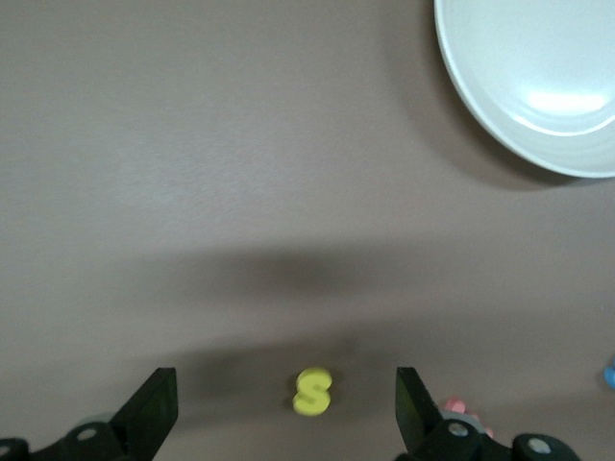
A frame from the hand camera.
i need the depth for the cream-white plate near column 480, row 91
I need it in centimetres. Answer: Around 22.0 cm.
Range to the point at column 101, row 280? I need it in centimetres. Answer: Around 20.7 cm.
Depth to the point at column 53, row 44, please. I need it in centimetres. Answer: Around 19.9 cm.
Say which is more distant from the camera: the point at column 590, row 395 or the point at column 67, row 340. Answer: The point at column 590, row 395.
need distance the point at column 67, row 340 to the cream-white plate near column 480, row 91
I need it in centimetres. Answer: Around 27.7 cm.
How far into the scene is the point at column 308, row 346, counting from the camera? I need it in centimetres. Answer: Around 22.6 cm.
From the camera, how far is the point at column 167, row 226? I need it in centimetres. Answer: Around 21.1 cm.
